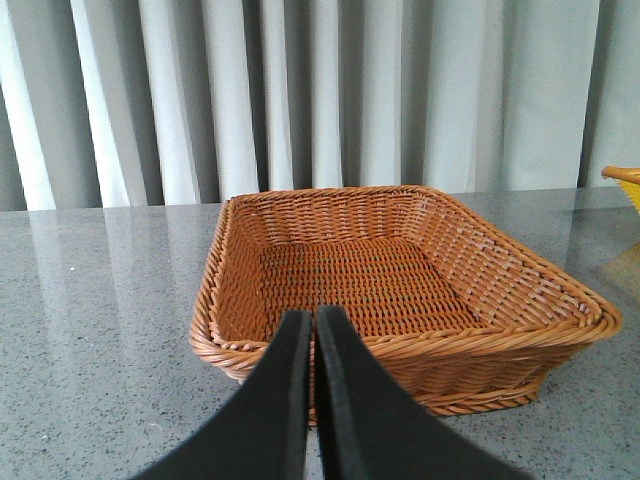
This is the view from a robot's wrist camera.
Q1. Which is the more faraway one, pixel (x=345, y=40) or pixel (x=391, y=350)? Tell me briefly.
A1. Pixel (x=345, y=40) is more distant.

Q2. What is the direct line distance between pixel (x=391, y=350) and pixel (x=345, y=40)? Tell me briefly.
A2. I'd say 58.4 cm.

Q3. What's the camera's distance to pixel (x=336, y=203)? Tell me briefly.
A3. Pixel (x=336, y=203) sits about 55.3 cm away.

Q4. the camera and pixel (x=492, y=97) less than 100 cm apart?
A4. yes

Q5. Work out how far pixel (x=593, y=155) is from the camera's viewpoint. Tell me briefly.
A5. I'd say 76.8 cm.

